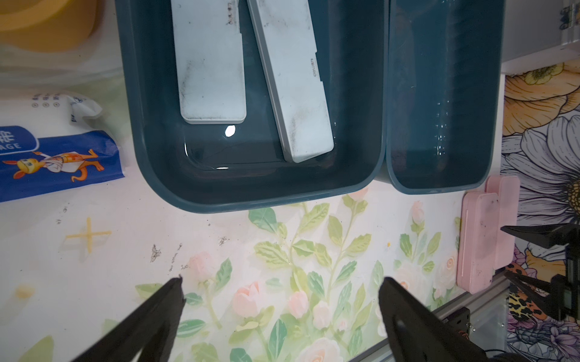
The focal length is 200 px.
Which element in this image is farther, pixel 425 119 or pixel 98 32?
pixel 425 119

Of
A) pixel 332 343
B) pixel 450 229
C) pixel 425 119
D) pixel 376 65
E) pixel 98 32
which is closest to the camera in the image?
pixel 98 32

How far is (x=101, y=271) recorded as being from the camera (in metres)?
0.198

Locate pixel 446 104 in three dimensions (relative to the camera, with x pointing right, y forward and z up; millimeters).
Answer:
(308, 382, 125)

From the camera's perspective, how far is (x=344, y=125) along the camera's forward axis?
0.927ft

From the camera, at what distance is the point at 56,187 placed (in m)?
0.167

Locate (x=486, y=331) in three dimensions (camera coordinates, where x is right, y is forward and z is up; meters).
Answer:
(0.524, 0.526, -0.379)

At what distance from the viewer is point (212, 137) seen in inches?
8.93

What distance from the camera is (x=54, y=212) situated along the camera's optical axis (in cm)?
18.1

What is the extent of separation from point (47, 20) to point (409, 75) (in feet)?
1.389

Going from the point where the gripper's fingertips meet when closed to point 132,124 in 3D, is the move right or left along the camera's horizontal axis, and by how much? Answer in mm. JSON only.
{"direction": "left", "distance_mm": 105}

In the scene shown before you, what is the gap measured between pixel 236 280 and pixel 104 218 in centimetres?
15.1

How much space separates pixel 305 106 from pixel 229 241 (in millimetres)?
175

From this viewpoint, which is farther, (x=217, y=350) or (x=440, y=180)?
(x=440, y=180)

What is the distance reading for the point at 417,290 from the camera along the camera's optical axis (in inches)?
15.69

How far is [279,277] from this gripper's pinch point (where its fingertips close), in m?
0.197

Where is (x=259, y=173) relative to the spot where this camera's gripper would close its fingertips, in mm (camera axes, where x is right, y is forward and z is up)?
(-30, 154, 53)

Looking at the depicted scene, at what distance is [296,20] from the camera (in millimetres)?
225

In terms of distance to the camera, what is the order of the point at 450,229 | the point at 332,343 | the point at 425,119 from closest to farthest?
the point at 332,343 < the point at 425,119 < the point at 450,229

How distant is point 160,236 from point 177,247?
0.020 meters

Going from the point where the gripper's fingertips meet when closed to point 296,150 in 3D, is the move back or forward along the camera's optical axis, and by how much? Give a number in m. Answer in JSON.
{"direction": "forward", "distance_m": 0.145}

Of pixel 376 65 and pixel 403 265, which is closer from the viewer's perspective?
pixel 376 65

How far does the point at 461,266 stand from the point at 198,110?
583 millimetres

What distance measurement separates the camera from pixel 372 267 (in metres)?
0.344

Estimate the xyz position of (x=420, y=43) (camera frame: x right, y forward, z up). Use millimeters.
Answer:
(236, 348, 212)

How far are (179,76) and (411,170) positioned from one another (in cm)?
37.4

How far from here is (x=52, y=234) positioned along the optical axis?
18.2cm
